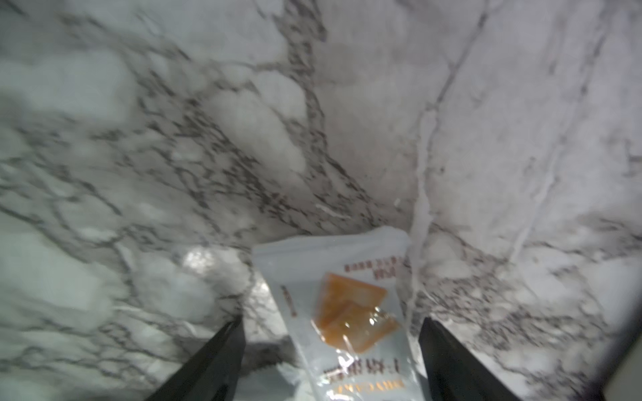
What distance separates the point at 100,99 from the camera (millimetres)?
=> 65 millimetres
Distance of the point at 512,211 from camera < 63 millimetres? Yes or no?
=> No
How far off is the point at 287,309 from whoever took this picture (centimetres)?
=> 7.9 centimetres
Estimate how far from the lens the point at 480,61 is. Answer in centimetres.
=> 7.4 centimetres
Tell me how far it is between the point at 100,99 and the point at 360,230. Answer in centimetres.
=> 9.1 centimetres
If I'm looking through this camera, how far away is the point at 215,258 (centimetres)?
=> 8.4 centimetres
